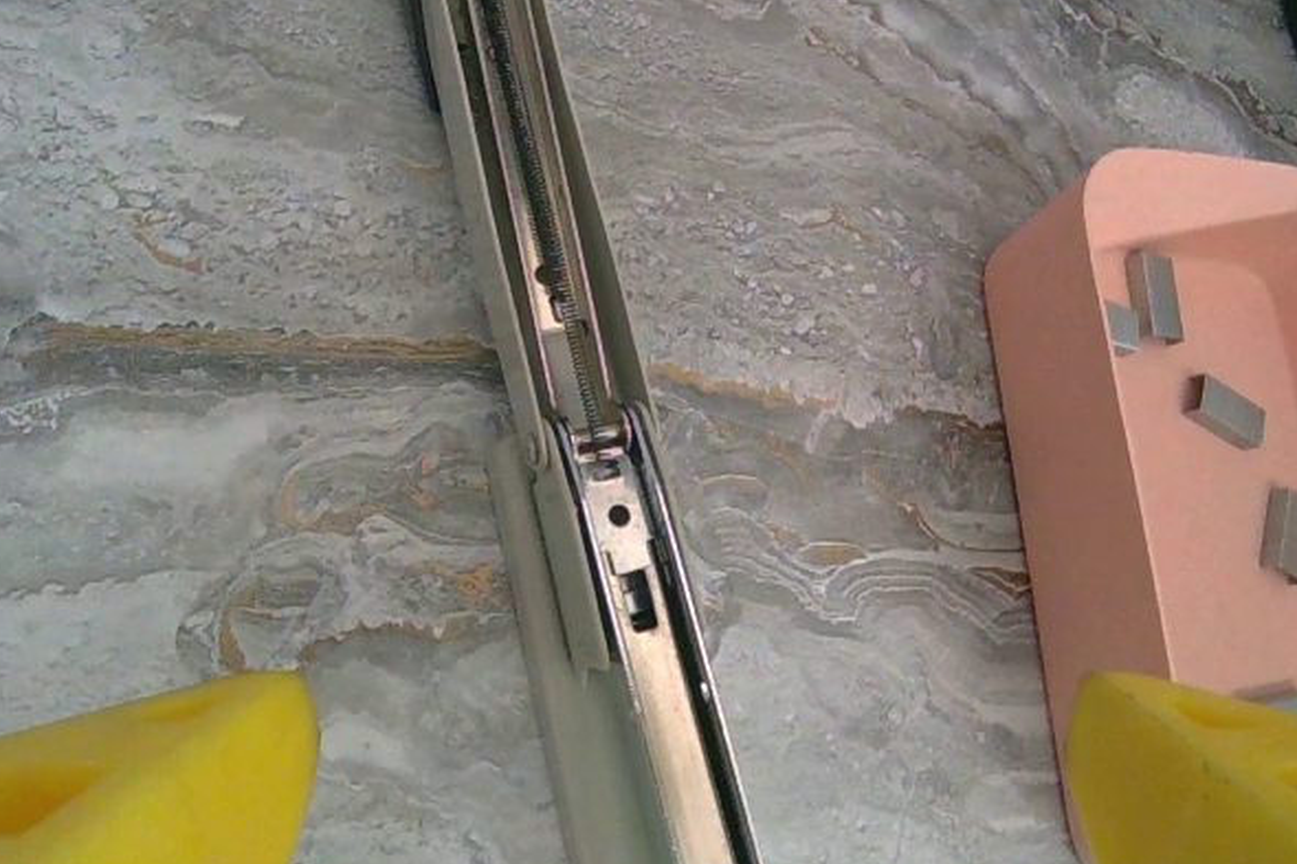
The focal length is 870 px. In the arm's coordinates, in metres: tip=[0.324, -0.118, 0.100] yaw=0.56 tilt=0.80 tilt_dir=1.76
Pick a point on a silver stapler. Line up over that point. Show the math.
Silver stapler: pixel (570, 418)
Where the gripper would land: (544, 694)
Gap right in the image ≈ -0.001 m
Gap up in the image ≈ 0.049 m
Image right, in the arm's axes = (cos(yaw), sin(yaw)) = (cos(0.56), sin(0.56)) = (0.847, 0.531)
Image up, in the arm's axes = (-sin(yaw), cos(yaw)) = (-0.531, 0.847)
Move = gap right × image right + gap up × image up = -0.001 × (0.847, 0.531) + 0.049 × (-0.531, 0.847) = (-0.027, 0.041) m
New position = tip + move = (0.324, -0.118) + (-0.027, 0.041) = (0.297, -0.077) m
Length of the move = √((-0.027)² + 0.041²) = 0.049 m
Lined up before the move (within 0.02 m)? 0.049 ≥ 0.02, so no
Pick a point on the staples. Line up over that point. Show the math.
Staples: pixel (1225, 410)
Where the gripper would land: (544, 694)
Gap right in the image ≈ 0.197 m
Gap up in the image ≈ 0.075 m
Image right, in the arm's axes = (cos(yaw), sin(yaw)) = (cos(0.56), sin(0.56)) = (0.847, 0.531)
Image up, in the arm's axes = (-sin(yaw), cos(yaw)) = (-0.531, 0.847)
Move = gap right × image right + gap up × image up = 0.197 × (0.847, 0.531) + 0.075 × (-0.531, 0.847) = (0.127, 0.168) m
New position = tip + move = (0.324, -0.118) + (0.127, 0.168) = (0.451, 0.050) m
Length of the move = √(0.127² + 0.168²) = 0.211 m
Lined up before the move (within 0.02 m)? 0.211 ≥ 0.02, so no
